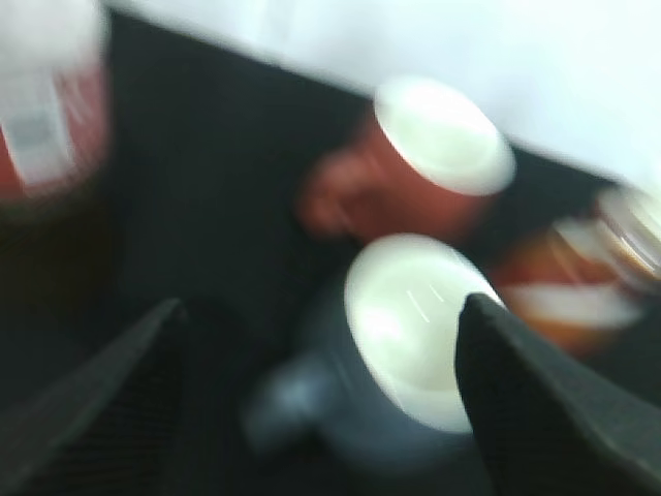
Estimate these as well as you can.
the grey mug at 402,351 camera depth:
18.6cm
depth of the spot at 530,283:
23.3cm
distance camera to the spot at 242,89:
32.7cm
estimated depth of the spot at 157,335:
9.7cm
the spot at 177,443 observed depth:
21.5cm
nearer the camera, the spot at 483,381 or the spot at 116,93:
The spot at 483,381
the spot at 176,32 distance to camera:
33.7cm
